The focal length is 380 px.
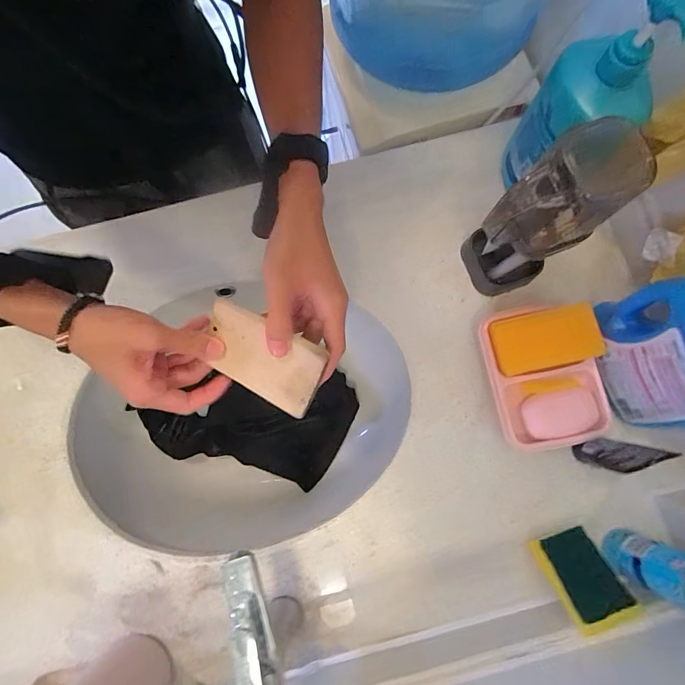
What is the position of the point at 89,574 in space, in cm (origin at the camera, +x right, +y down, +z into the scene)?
(-28.7, 26.2, 43.6)

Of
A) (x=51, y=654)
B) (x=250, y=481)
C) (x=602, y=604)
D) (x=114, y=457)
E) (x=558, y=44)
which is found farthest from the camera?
(x=250, y=481)

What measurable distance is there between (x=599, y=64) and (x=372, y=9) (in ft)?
0.810

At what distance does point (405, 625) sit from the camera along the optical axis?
404 mm

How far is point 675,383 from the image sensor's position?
345mm

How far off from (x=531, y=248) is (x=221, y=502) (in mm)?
564

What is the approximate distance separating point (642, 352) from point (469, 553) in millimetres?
279

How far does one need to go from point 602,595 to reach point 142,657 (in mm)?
477

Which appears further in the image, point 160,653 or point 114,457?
point 114,457

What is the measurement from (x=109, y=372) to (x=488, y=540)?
420 millimetres

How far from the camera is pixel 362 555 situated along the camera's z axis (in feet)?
1.420

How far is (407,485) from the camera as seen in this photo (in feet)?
1.482

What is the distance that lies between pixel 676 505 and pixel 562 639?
187mm

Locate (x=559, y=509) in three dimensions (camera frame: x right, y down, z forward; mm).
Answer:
(246, 190, 432)

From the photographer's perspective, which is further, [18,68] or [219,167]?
[219,167]

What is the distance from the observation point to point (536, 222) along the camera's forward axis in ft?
1.177

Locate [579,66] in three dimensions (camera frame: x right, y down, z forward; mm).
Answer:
(219, -255, 344)

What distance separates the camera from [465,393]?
18.12 inches

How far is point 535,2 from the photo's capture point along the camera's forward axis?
395 millimetres

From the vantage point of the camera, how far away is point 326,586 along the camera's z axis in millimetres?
423

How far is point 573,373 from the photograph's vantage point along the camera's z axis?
42.9 cm

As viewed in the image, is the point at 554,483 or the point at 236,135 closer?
the point at 554,483

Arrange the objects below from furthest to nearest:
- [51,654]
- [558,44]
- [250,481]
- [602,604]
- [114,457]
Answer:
1. [250,481]
2. [114,457]
3. [558,44]
4. [51,654]
5. [602,604]
